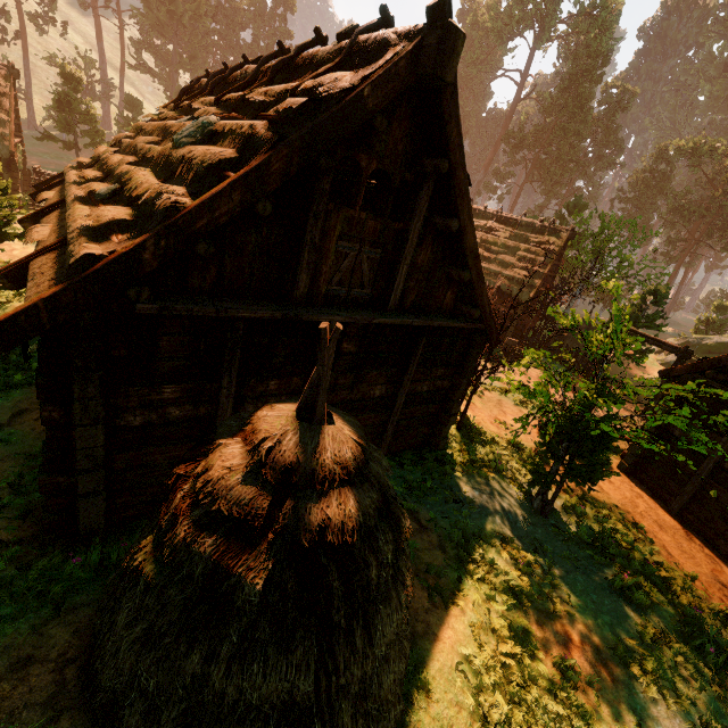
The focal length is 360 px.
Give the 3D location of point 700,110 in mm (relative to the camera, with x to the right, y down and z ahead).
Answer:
(59389, -44717, 64312)

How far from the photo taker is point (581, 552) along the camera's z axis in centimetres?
825

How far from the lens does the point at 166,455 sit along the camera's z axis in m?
5.64

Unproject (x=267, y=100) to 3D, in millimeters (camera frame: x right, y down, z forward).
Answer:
(-1497, -4100, 5668)

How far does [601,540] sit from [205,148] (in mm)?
11068

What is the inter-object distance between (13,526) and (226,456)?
478 cm

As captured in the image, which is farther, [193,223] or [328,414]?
[193,223]

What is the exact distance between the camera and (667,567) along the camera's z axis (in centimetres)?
823

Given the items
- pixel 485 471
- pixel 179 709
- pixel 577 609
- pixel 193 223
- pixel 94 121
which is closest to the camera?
pixel 179 709

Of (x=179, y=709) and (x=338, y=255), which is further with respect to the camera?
(x=338, y=255)

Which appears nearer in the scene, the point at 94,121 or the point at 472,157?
the point at 94,121

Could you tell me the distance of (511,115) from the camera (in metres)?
52.7

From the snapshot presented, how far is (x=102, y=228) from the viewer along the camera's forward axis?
4902mm

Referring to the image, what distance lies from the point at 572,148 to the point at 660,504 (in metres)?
54.8

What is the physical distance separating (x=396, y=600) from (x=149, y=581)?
214 centimetres

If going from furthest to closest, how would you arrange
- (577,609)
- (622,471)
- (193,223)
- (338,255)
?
(622,471) → (577,609) → (338,255) → (193,223)

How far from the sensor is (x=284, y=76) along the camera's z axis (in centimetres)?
684

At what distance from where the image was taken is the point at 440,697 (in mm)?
4387

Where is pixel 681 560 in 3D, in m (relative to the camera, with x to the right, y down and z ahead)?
(7.55, 4.66, 8.65)

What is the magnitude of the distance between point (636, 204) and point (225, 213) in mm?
63542

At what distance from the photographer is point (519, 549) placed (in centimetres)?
754

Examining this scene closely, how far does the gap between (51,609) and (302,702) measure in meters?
3.26

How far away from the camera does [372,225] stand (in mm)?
6277
